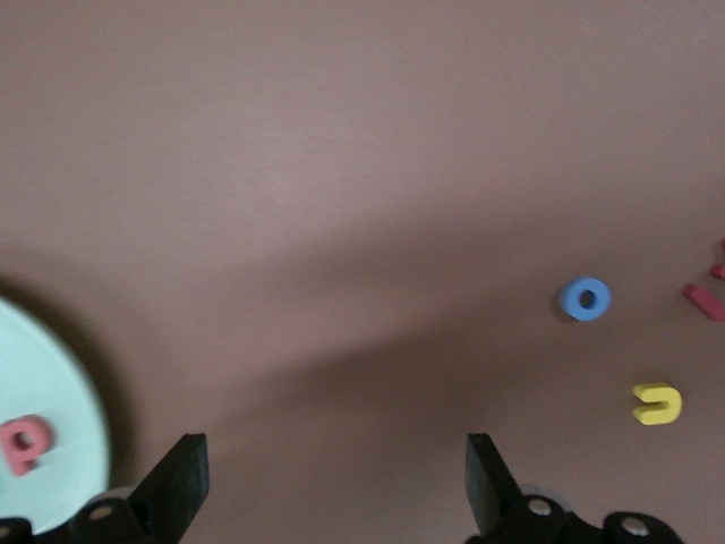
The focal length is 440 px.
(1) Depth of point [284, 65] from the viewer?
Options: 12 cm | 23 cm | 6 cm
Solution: 23 cm
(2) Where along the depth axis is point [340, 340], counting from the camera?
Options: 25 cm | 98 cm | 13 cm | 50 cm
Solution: 25 cm
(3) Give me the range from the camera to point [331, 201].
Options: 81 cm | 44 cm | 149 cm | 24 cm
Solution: 24 cm
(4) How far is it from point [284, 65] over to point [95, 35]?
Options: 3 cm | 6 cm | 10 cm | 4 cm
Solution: 10 cm
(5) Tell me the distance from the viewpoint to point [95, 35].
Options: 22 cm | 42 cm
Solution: 22 cm
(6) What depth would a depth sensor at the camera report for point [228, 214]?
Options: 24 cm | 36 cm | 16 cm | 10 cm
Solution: 24 cm
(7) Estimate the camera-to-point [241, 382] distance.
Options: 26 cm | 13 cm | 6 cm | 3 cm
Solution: 26 cm
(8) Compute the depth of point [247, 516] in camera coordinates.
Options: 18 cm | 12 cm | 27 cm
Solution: 27 cm
